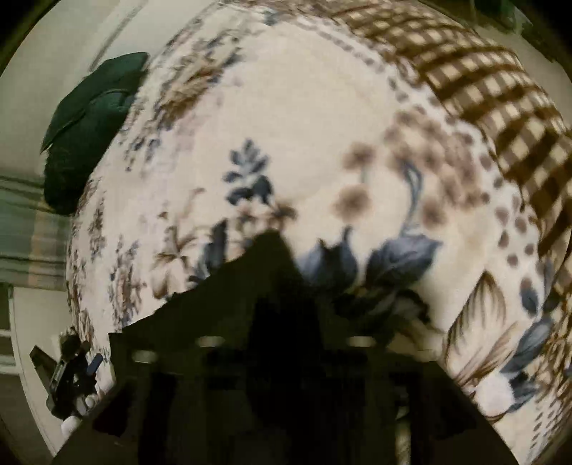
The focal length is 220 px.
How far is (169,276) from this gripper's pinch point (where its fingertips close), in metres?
0.21

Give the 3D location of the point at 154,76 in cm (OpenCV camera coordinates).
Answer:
(-51.7, -66.7, 56.5)

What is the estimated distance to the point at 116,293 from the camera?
38.2cm

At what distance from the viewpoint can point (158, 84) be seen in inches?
19.54

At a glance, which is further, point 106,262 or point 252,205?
point 106,262

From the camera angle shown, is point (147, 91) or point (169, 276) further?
point (147, 91)

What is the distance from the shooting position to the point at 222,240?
21.2 centimetres

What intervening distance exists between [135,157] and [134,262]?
0.949 feet

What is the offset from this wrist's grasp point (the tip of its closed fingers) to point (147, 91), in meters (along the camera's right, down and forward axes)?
(-0.504, -0.595, 0.413)

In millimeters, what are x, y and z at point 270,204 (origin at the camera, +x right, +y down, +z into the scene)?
(-12, -34, 185)

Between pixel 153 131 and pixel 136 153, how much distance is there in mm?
83

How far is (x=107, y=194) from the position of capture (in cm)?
51.7

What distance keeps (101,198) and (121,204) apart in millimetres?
278

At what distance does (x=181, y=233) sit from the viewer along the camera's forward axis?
0.26 m

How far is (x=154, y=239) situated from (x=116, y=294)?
234 mm

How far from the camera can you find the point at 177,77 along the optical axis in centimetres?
41.8

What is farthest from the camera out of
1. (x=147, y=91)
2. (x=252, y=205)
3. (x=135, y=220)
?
(x=147, y=91)

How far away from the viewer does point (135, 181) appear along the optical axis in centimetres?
39.6

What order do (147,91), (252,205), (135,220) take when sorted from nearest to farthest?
(252,205)
(135,220)
(147,91)

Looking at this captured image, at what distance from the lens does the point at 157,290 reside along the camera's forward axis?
0.28m

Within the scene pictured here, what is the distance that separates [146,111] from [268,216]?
620 millimetres

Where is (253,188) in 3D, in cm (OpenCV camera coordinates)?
(-2.9, -5.1, 19.8)

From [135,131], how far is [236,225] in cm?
59.1

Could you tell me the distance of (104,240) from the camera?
467mm

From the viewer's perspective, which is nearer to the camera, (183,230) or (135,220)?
(183,230)
